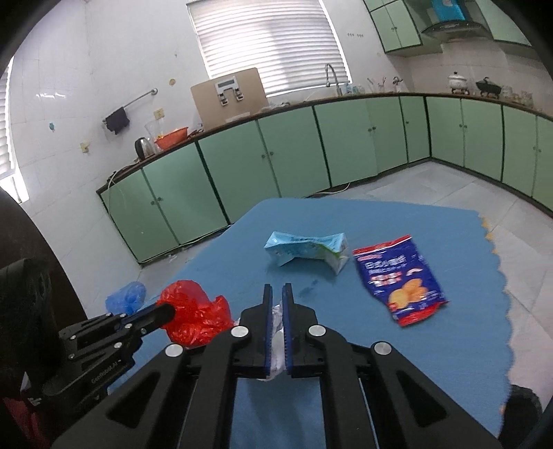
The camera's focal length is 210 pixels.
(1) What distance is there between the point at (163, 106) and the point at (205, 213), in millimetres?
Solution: ~1111 mm
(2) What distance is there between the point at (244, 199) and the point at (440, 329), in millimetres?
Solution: ~1488 mm
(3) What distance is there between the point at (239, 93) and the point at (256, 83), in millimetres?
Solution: ~162 mm
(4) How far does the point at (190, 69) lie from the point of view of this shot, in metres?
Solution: ~1.360 m
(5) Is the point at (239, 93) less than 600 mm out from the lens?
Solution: no
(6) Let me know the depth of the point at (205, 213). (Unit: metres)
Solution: ~1.510 m
